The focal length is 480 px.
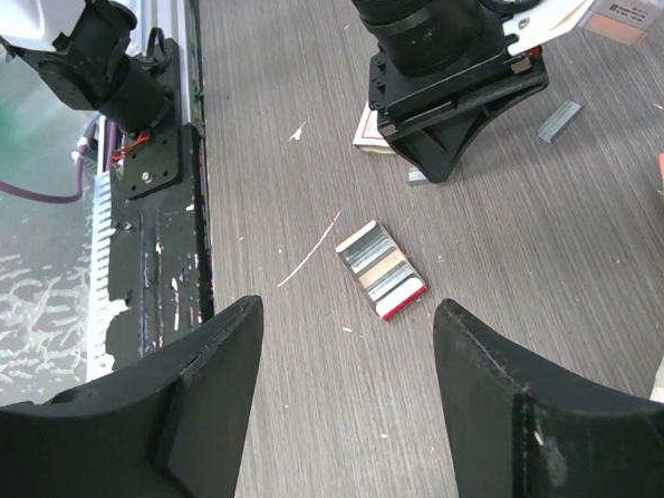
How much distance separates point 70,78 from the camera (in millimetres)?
419

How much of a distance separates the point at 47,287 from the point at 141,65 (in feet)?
0.850

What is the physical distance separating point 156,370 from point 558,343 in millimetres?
273

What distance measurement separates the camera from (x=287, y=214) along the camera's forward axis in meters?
0.419

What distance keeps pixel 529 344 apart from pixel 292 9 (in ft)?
1.350

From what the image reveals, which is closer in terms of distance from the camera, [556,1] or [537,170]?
[556,1]

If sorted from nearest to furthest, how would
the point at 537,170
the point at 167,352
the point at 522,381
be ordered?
the point at 522,381 < the point at 167,352 < the point at 537,170

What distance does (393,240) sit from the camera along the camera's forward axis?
0.368 metres

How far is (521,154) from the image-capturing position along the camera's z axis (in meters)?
0.349

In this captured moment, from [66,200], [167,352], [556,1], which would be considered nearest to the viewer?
[167,352]

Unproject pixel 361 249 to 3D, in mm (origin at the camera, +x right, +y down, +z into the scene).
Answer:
(23, 1, 369)

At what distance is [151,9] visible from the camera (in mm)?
616

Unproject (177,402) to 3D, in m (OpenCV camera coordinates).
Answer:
(-0.025, 0.025, 0.081)

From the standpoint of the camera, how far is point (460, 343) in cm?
10.8

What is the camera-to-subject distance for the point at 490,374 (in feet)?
0.283

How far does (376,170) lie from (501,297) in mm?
146

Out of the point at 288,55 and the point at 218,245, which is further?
the point at 288,55

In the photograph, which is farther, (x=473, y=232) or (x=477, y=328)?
(x=473, y=232)

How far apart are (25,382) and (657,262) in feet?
1.791

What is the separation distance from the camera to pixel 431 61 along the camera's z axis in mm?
259

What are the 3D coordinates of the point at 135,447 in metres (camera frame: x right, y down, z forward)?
(-0.026, 0.027, 0.066)

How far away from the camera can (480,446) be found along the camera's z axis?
9.2 centimetres

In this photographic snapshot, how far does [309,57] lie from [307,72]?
0.018 meters
